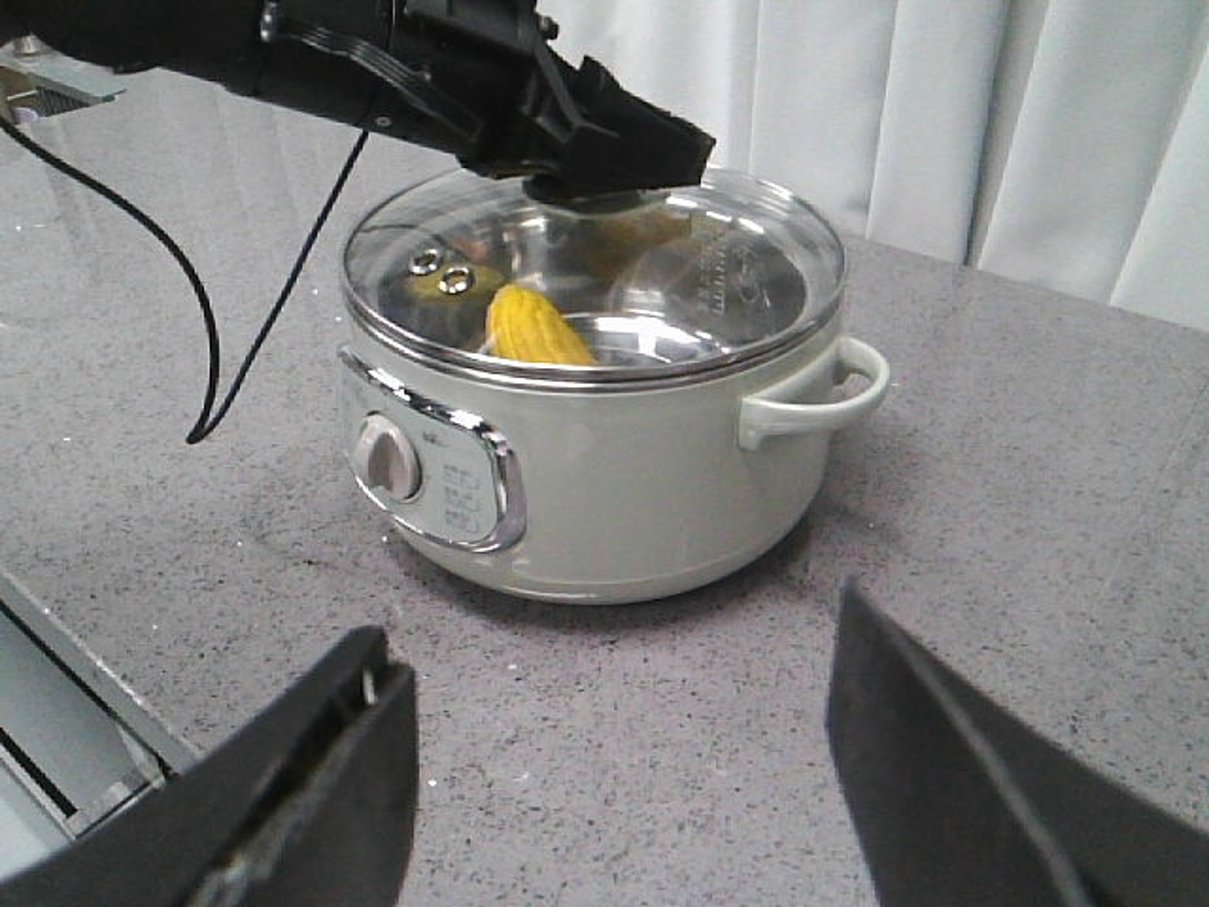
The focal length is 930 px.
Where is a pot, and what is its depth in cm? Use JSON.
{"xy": [628, 477], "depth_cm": 37.3}
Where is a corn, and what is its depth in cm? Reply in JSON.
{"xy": [526, 329], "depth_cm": 47.4}
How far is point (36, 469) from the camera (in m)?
0.532
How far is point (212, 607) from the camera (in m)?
0.445
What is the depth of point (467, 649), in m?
0.422
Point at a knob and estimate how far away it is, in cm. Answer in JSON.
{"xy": [384, 458], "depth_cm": 39.5}
